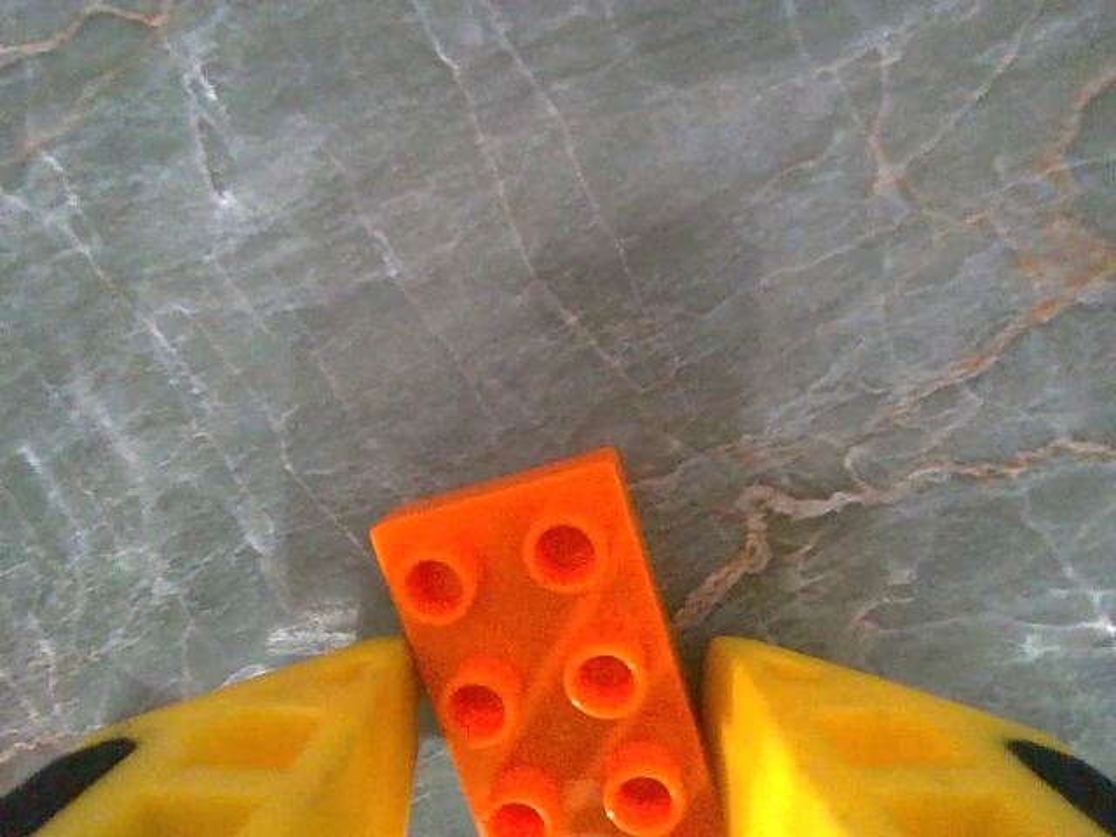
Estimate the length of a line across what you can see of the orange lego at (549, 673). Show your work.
Physical span ≈ 3.0 cm
Edges: (436, 707), (670, 638)
Span in the image = sqrt((670 - 436)^2 + (707 - 638)^2) = 244 px
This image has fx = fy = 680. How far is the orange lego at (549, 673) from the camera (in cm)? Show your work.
Depth = focal length * physical span / span in the image = 680 * 3.0 / 244 = 8.4 cm
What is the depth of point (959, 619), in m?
0.087
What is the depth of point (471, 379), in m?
0.089
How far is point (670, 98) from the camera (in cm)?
8.1
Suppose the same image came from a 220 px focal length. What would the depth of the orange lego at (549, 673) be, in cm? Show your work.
Depth = focal length * physical span / span in the image = 220 * 3.0 / 244 = 2.7 cm
